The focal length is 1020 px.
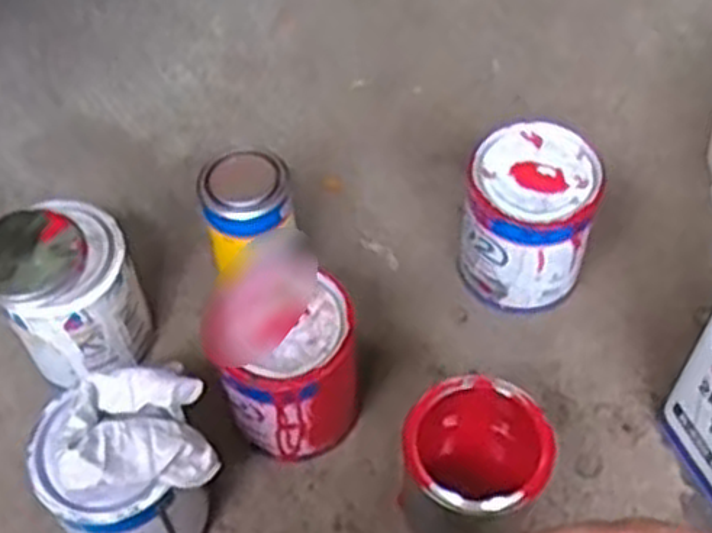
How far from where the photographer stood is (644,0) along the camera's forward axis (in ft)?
3.637

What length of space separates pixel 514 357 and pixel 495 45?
370mm

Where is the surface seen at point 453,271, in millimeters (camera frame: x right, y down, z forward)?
(86, 5, 906)

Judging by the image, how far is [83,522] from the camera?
0.654m

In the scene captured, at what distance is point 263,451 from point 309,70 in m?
0.434

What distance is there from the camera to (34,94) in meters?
1.048

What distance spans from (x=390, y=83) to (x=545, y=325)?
1.044 ft

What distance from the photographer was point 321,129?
1.010 metres

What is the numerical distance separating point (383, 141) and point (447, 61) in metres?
0.122

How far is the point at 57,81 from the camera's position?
106.1cm

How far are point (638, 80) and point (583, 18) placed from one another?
4.05 inches

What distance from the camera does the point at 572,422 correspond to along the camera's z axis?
829 millimetres

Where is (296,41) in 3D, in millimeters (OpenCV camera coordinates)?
(-64, -242, 1091)

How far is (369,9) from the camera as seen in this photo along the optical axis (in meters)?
1.110

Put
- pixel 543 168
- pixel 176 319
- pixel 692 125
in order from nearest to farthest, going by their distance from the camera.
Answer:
pixel 543 168 < pixel 176 319 < pixel 692 125

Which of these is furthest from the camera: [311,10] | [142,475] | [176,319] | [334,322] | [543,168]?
[311,10]

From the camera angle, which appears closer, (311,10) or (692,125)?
(692,125)

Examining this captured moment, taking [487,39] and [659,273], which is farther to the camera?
[487,39]

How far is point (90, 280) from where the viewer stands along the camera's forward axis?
75.4cm

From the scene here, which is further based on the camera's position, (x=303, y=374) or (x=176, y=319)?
(x=176, y=319)

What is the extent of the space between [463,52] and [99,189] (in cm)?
39.7

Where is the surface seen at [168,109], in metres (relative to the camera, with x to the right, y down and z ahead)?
(-0.191, -0.161, 1.035)

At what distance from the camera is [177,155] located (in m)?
0.997
